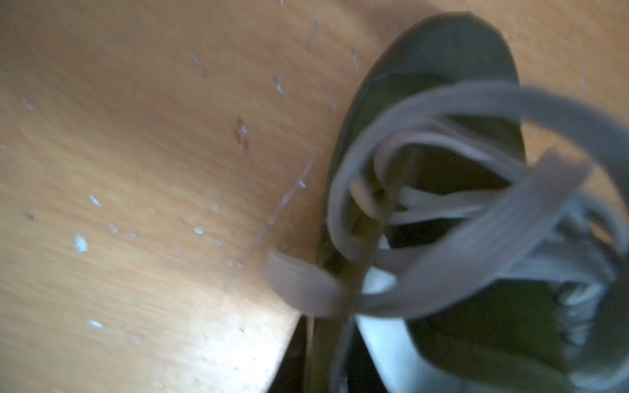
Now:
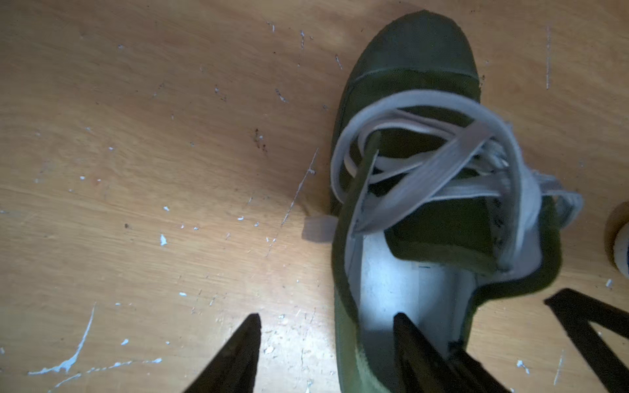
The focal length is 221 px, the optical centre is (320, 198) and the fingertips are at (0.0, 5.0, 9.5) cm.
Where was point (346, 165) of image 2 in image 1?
[352, 189]
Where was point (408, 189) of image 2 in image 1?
[462, 253]
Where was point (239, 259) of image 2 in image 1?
[188, 285]
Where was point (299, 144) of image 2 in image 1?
[292, 148]
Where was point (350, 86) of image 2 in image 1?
[368, 88]
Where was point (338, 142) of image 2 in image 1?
[347, 154]
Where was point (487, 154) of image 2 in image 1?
[568, 208]
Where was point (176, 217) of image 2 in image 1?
[107, 215]
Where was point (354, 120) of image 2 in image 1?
[375, 126]
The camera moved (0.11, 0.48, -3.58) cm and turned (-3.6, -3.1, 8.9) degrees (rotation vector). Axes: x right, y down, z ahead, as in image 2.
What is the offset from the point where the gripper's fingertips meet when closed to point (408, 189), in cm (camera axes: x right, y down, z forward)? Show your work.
In image 1: (462, 253)
Lens distortion: small
Corrected for the turn = (462, 253) rotated by (3.6, 3.1, -8.9) degrees = (484, 216)
Shift in x = 484 - 408 = 76 px
Pixels from centre = 484 - 320 = 164 px
Depth = (focal length × move right - pixels from centre × move ahead) / shift = (221 × 0.11 - 164 × (-3.58)) / 76 = (24.31 - (-587.12)) / 76 = 611.43 / 76 = 8.0 cm
Right of the camera = (x - centre x) × depth / focal length = (408 - 320) × 8.0 / 221 = 3.2 cm
Down from the camera = (y - centre y) × depth / focal length = (189 - 198) × 8.0 / 221 = -0.3 cm
Offset = (right, down, depth) - fingertips = (3.2, -0.3, 8.0) - (0.0, 5.0, 9.5) = (3.2, -5.3, -1.5) cm
Would closing now pinch that exact spot? no
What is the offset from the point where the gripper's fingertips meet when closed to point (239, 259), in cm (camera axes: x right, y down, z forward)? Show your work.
In image 1: (188, 285)
Lens distortion: small
Corrected for the turn = (188, 285) rotated by (3.6, 3.1, -8.9) degrees = (220, 284)
Shift in y = 284 - 259 = 25 px
Pixels from centre = 284 - 198 = 86 px
Depth = (focal length × move down - pixels from centre × move ahead) / shift = (221 × 0.48 - 86 × (-3.58)) / 25 = (106.08 - (-307.88)) / 25 = 413.96 / 25 = 16.6 cm
Right of the camera ≈ -6.1 cm
Down from the camera ≈ 4.3 cm
Offset = (right, down, depth) - fingertips = (-6.1, 4.3, 16.6) - (0.0, 5.0, 9.5) = (-6.1, -0.7, 7.1) cm
Would closing now pinch that exact spot? no
